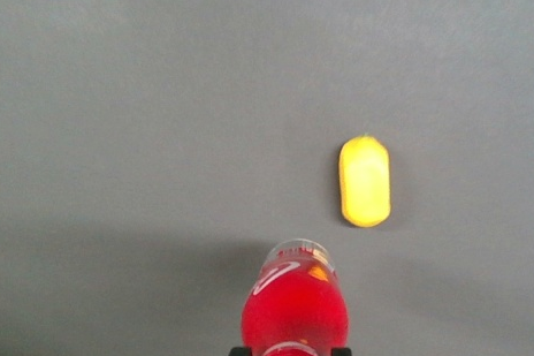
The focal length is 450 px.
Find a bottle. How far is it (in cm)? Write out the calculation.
Pixel: (296, 315)
Edge pixels: (245, 344), (344, 344)
Size in the image = 344 − 245 = 99 px
Real size ≈ 4.2 cm
Depth = focal length × real size / size in the image = 450 × 4.2 / 99 = 19.1 cm
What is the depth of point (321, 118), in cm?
42.1
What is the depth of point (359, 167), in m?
0.390
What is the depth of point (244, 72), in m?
0.411
